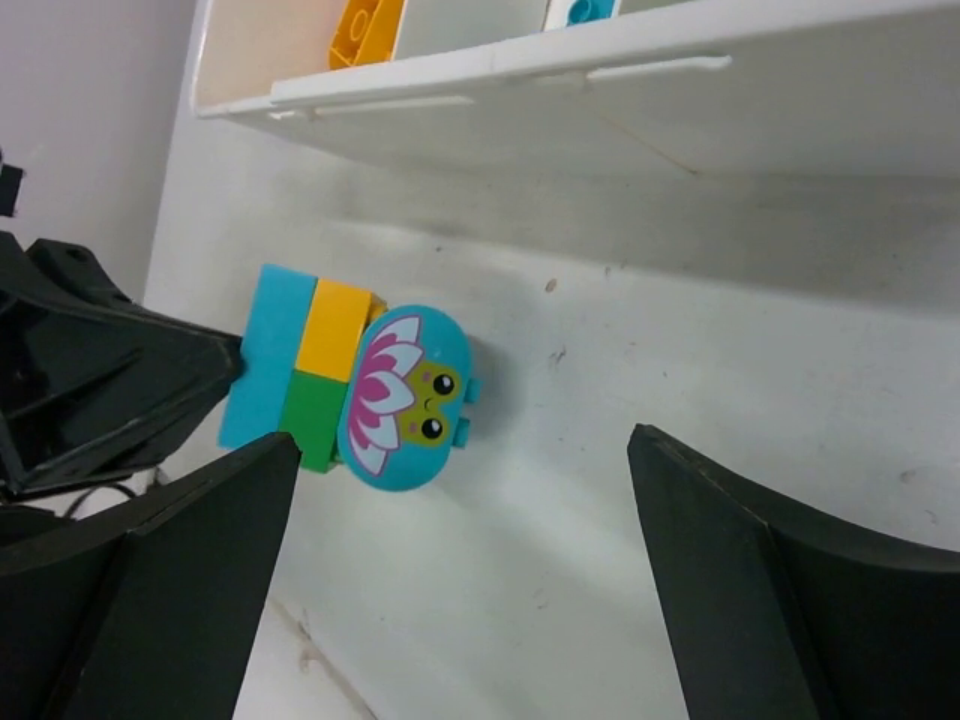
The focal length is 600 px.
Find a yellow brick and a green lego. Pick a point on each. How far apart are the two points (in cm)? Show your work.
Yellow brick: at (341, 306), depth ≈ 20.2 cm
Green lego: at (315, 398), depth ≈ 19.9 cm
Offset across the image ≈ 3.2 cm
Depth offset = 20.2 − 19.9 = 0.3 cm
Total distance = √(offset across the image² + depth offset²) = √(3.2² + 0.3²) = 3.2 cm
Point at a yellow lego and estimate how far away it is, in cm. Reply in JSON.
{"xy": [365, 38], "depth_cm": 24.7}
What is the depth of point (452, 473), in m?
0.249
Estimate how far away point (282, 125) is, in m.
0.227
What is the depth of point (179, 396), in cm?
19.7
